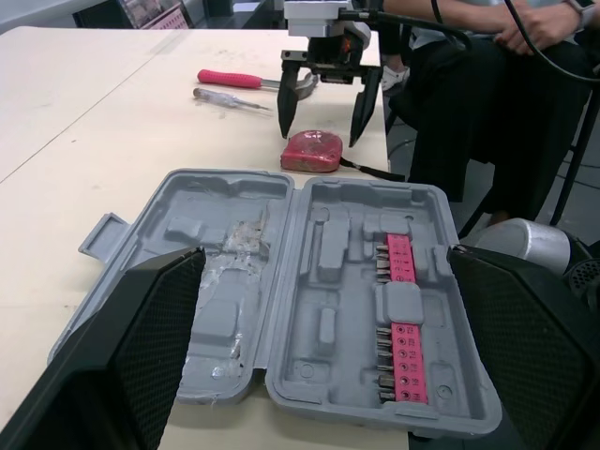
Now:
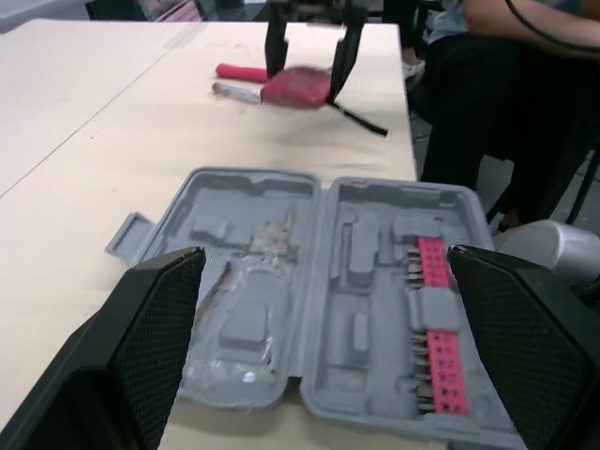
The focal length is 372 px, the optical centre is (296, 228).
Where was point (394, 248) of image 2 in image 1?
[364, 246]
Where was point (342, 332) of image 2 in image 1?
[310, 326]
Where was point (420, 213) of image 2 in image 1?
[391, 211]
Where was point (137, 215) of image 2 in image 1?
[111, 215]
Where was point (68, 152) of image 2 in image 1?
[48, 156]
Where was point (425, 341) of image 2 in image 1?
[389, 333]
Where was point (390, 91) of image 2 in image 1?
hidden
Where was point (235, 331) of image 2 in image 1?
[206, 327]
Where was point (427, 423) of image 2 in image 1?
[386, 410]
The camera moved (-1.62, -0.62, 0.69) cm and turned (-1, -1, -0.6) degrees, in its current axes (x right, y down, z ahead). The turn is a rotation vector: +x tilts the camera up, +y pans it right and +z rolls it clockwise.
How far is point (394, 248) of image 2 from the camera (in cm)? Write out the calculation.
Same point in image 1: (364, 246)
Lens distortion: small
Without the rotation = (364, 246) rotated by (1, 1, 0.6) degrees = (371, 240)
Disparity in x = 371 − 394 = -23 px
Pixels from centre = 371 − 296 = 75 px
Depth = (focal length × move right − pixels from centre × move ahead) / disparity = (372 × (-1.62) − 75 × 0.69) / (-23) = (-602.64 − 51.75) / (-23) = -654.39 / (-23) = 28.5 cm
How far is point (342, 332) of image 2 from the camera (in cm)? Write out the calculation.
Same point in image 1: (310, 326)
Lens distortion: small
Without the rotation = (310, 326) rotated by (1, 1, 0.6) degrees = (315, 319)
Disparity in x = 315 − 342 = -27 px
Pixels from centre = 315 − 296 = 19 px
Depth = (focal length × move right − pixels from centre × move ahead) / disparity = (372 × (-1.62) − 19 × 0.69) / (-27) = (-602.64 − 13.11) / (-27) = -615.75 / (-27) = 22.8 cm
